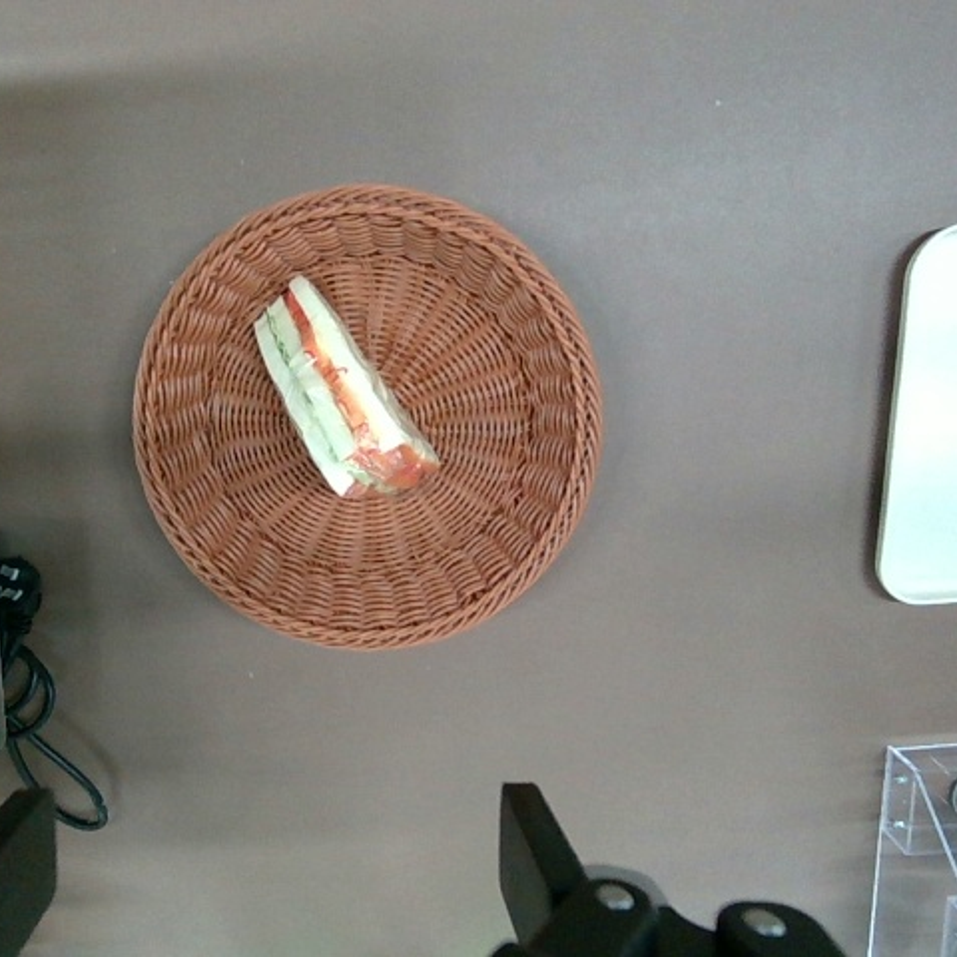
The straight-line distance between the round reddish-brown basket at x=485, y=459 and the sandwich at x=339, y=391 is 139 millimeters.
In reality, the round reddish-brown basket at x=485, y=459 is 291 millimeters wide.
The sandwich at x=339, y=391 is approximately 53 millimeters in width.
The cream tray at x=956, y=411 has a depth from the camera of 530 millimeters.
